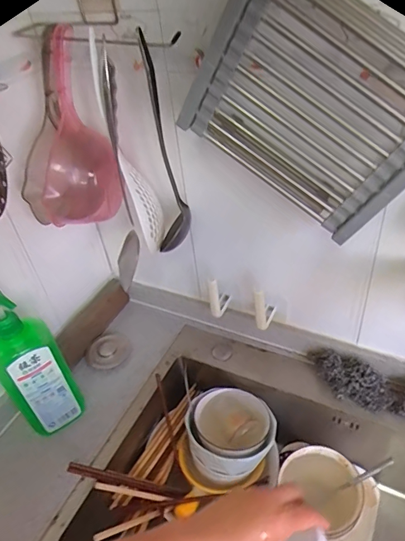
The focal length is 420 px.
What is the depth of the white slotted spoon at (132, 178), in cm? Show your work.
Edges: (88, 35), (159, 245)
Physical size across the view ≈ 31.9 cm
Size in the image = √((159 − 88)² + (245 − 35)²) = 222 px
Distance = focal length × physical size ÷ size in the image = 420 × 31.9 ÷ 222 = 60.4 cm
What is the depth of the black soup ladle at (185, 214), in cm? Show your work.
Edges: (141, 29), (164, 253)
Physical size across the view ≈ 31.9 cm
Size in the image = √((164 − 141)² + (253 − 29)²) = 225 px
Distance = focal length × physical size ÷ size in the image = 420 × 31.9 ÷ 225 = 59.5 cm
